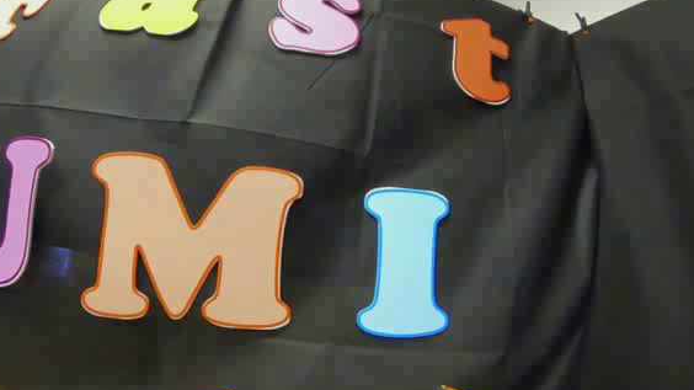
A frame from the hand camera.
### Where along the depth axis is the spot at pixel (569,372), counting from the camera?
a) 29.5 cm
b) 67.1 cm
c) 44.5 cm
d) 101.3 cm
b)

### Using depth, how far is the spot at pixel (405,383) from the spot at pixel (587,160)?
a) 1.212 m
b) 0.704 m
b)

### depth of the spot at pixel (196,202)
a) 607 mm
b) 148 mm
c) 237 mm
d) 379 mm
a)

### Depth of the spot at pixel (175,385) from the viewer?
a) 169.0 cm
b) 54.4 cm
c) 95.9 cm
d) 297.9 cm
b)

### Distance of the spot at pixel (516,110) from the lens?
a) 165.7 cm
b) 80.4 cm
b)

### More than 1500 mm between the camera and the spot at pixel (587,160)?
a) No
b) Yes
a)

